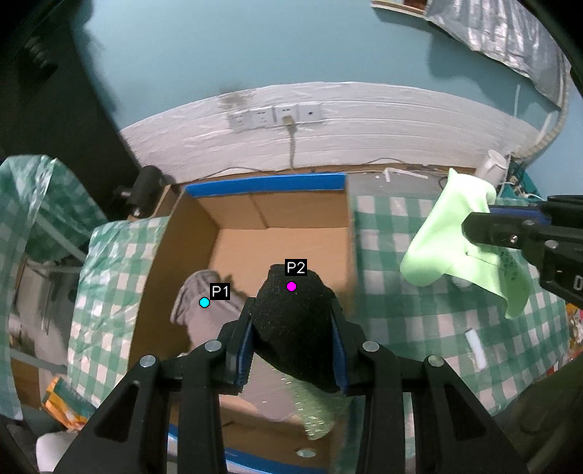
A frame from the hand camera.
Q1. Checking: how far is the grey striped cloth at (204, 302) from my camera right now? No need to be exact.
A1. Maybe 0.24 m.

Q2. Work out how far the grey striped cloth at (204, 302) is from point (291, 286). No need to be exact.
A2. Approximately 0.18 m.

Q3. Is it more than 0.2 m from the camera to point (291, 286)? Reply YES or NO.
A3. NO.

